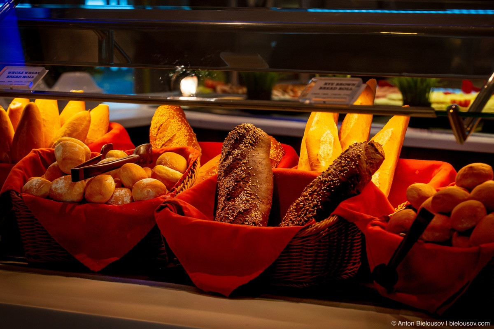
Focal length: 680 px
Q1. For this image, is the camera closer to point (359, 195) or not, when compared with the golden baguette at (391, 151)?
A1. Yes

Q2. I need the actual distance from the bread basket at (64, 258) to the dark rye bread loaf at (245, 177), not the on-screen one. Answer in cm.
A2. 39.7 cm

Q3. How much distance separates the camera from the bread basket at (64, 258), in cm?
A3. 136.5 cm

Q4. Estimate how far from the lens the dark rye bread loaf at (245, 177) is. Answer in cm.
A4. 137.8 cm

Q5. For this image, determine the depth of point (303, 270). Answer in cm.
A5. 125.3 cm

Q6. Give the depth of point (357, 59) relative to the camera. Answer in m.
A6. 1.396 m

